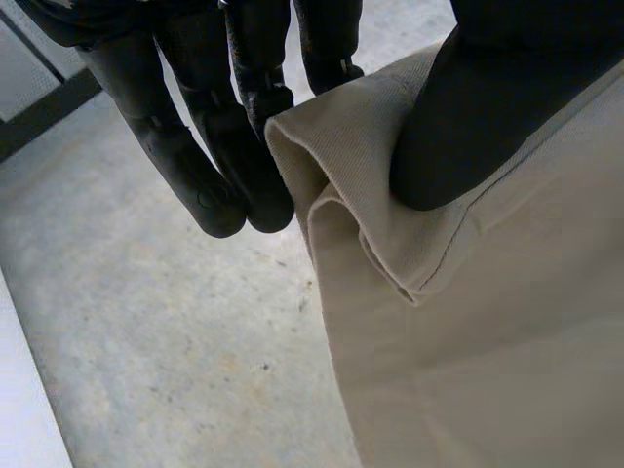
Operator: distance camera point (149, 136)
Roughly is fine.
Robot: 0.12 m from the camera.
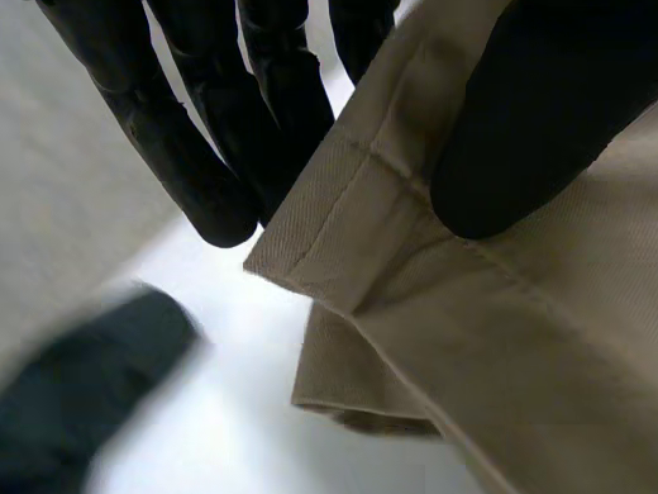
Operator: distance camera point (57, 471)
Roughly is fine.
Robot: 0.24 m from the camera.
